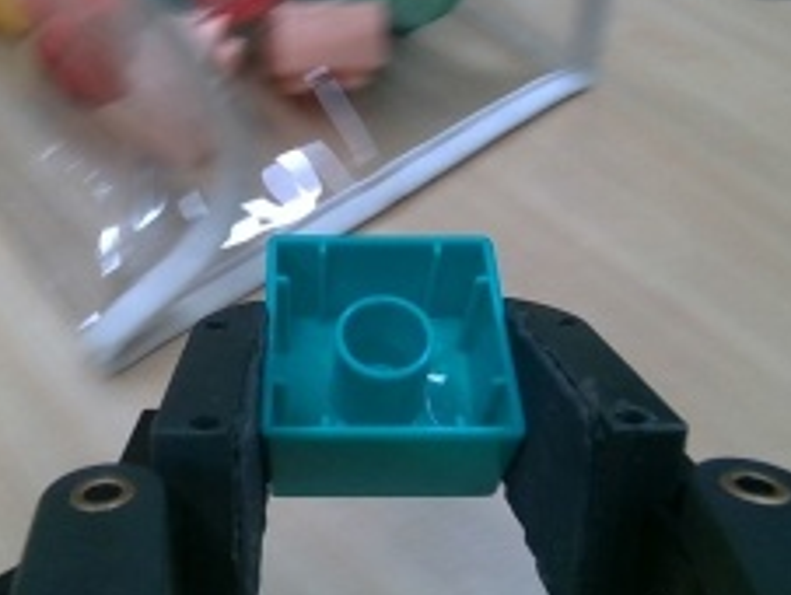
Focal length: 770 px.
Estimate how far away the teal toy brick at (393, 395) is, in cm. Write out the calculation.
Real span ≈ 3.1 cm
Edges: (393, 239), (393, 495)
Apparent span = 495 - 239 = 256 px
Distance from the camera = focal length * real span / apparent span = 770 * 3.1 / 256 = 9.3 cm
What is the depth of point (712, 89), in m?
0.283
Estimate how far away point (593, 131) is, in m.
0.259
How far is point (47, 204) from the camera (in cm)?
21.2
